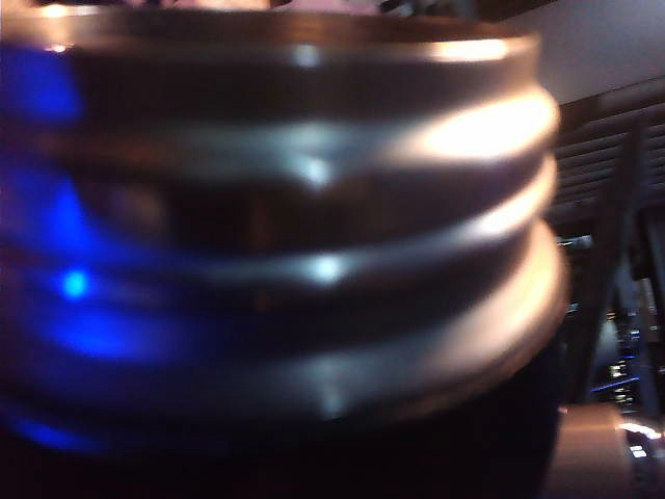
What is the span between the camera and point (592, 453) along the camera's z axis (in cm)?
28.0

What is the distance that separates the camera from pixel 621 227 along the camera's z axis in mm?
548

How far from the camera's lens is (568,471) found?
28.1 cm
